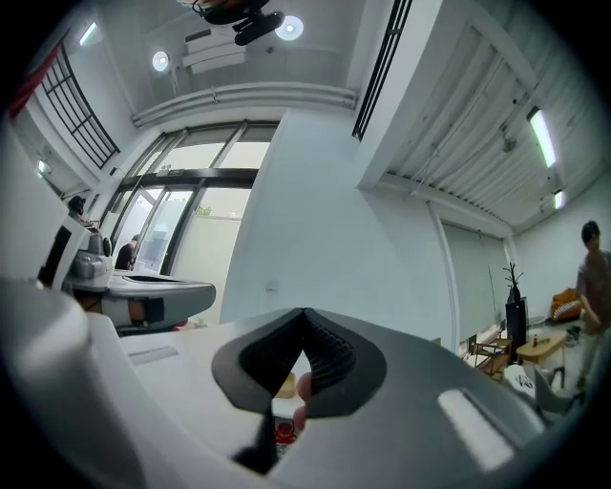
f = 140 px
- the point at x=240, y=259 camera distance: 109.5 cm
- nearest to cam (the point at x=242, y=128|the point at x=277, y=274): the point at x=277, y=274
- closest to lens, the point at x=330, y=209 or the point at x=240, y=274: the point at x=240, y=274
